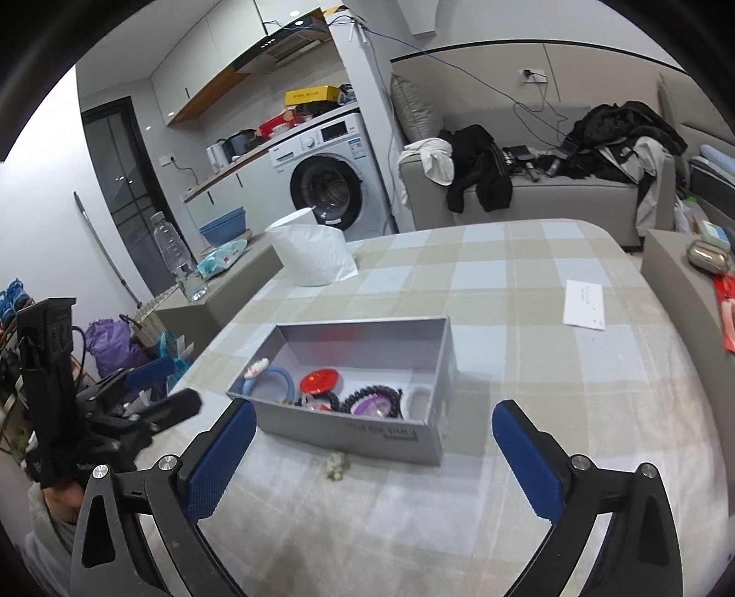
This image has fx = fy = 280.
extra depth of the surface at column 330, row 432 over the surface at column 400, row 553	5 centimetres
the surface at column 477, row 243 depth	44 centimetres
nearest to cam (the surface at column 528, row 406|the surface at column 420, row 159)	The surface at column 528, row 406
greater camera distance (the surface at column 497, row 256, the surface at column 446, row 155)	The surface at column 446, row 155
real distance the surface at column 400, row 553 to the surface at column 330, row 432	10 centimetres
